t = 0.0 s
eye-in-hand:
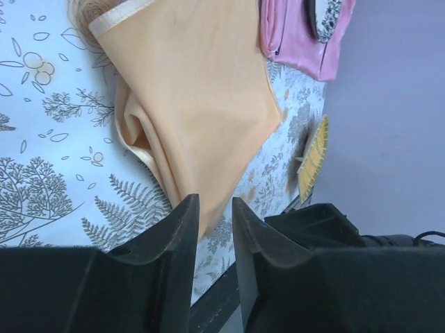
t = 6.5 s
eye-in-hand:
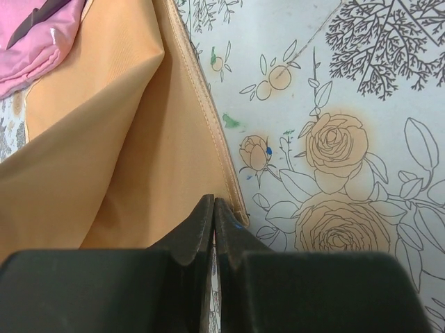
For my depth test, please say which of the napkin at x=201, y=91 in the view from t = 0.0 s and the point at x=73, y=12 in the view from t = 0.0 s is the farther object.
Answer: napkin at x=201, y=91 in the view from t = 0.0 s
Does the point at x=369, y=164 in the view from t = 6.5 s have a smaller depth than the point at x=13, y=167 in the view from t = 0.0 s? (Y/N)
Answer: Y
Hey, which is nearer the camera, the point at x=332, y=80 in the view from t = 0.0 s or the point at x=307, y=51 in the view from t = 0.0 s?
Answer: point at x=307, y=51 in the view from t = 0.0 s
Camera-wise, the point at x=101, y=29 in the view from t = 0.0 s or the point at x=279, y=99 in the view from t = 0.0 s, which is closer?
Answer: point at x=101, y=29 in the view from t = 0.0 s
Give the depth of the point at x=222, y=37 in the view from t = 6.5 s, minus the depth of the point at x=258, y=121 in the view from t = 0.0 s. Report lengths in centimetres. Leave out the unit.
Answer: -24
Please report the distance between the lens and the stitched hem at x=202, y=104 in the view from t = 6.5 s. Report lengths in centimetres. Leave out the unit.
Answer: 16
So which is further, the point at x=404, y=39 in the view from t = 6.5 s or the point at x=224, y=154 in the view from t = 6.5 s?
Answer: point at x=224, y=154 in the view from t = 6.5 s
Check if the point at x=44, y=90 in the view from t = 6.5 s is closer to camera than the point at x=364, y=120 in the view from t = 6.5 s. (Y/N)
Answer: N
